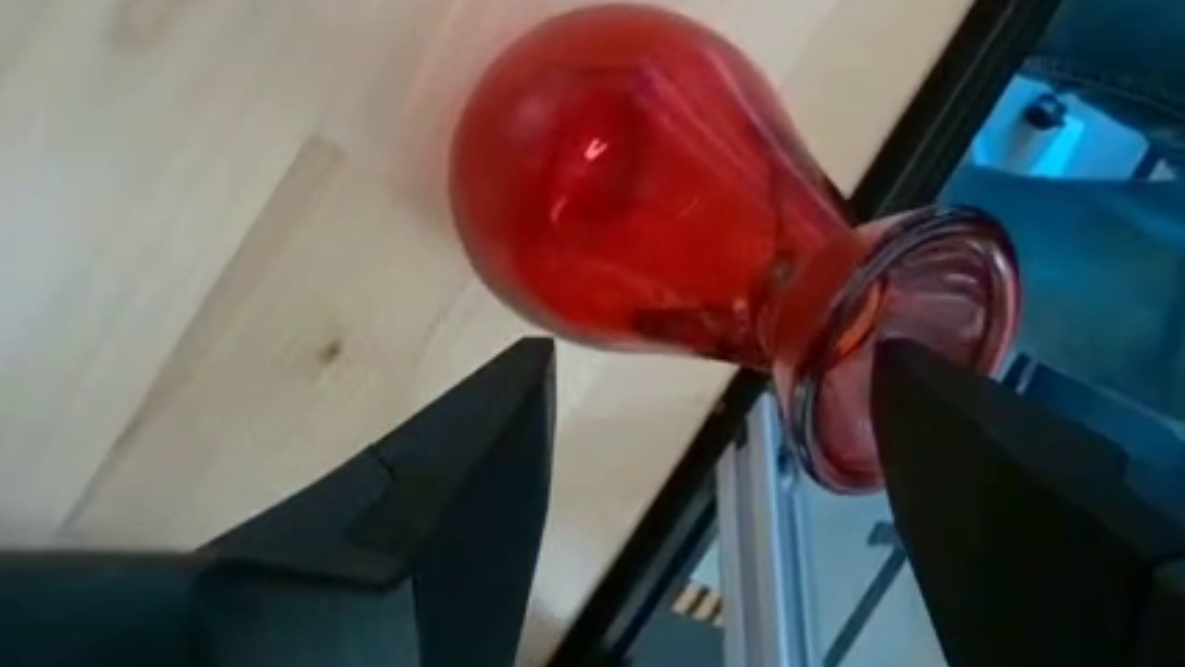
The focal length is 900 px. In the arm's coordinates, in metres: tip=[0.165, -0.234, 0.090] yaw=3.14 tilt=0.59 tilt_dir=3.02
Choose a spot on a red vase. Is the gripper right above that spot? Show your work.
Red vase: at (660, 236)
Going straight down, the gripper lands at: (418, 155)
Gap right in the image ~ 0.014 m
Gap up in the image ~ 0.003 m
Image right, in the arm's axes = (cos(yaw), sin(yaw)) = (cos(3.14), sin(3.14)) = (-1.000, 0.002)
Image up, in the arm's axes = (-sin(yaw), cos(yaw)) = (-0.002, -1.000)
Move = gap right * image right + gap up * image up = 0.014 * (-1.000, 0.002) + 0.003 * (-0.002, -1.000) = (-0.014, -0.003) m
Goal = tip + move = (0.165, -0.234) + (-0.014, -0.003) = (0.151, -0.237) m
Length of the move = sqrt((-0.014)**2 + (-0.003)**2) = 0.014 m
Lined up (within 0.02 m)? 0.014 < 0.02, so yes
